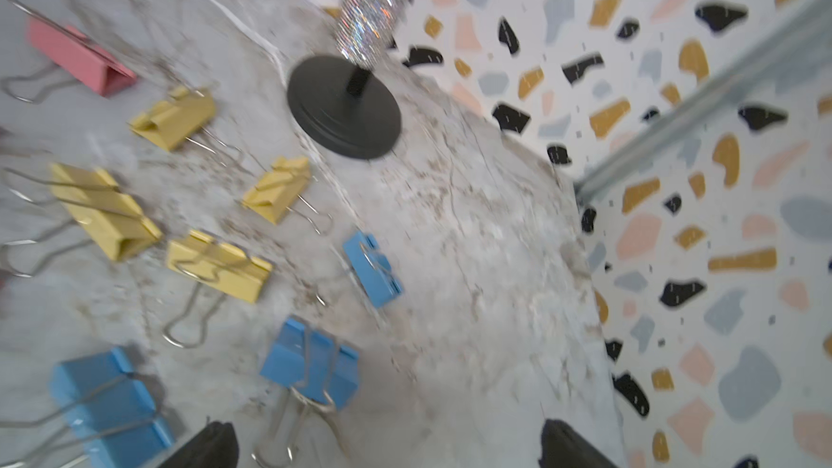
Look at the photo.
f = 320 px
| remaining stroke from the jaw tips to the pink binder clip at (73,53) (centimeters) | 16.6 |
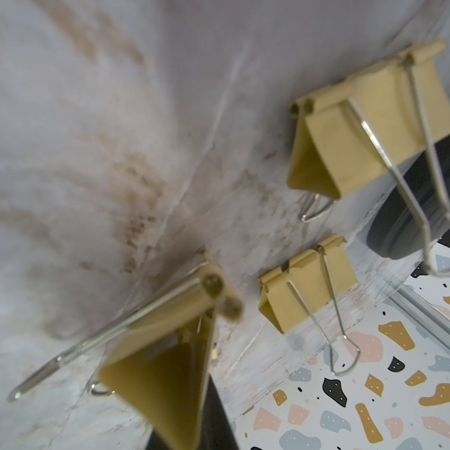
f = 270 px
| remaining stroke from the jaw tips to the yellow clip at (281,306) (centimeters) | 3.9 |
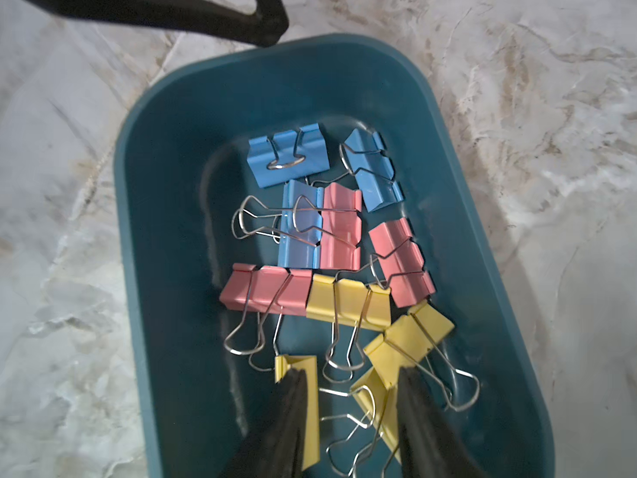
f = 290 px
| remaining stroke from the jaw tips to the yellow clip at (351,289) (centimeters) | 8.4 |
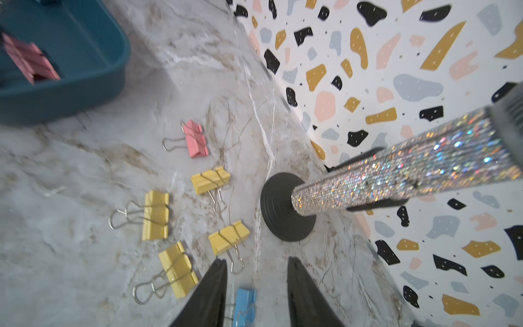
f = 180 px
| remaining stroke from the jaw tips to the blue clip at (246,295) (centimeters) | 7.3 |
